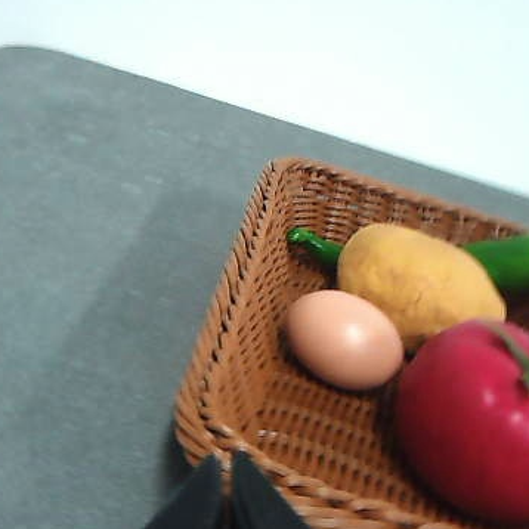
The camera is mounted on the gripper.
Operator: Looking at this image, is the gripper to the left of the egg at [342, 339]? Write 1 for yes and 0 for no.
Robot: 1
Operator: hand left of the yellow potato at [415, 277]? Write 1 for yes and 0 for no.
Robot: 1
Operator: Toward the green pepper at [525, 260]: does the tomato at [504, 423] go closer to the camera or farther from the camera?
Robot: Farther
Operator: is the gripper left of the green pepper at [525, 260]? Write 1 for yes and 0 for no.
Robot: 1
Operator: As pictured, is the tomato at [504, 423] to the right or the left of the gripper fingers?
Robot: Right
Operator: The direction from the yellow potato at [415, 277] to the tomato at [504, 423] in the image: down or up?
Robot: Down
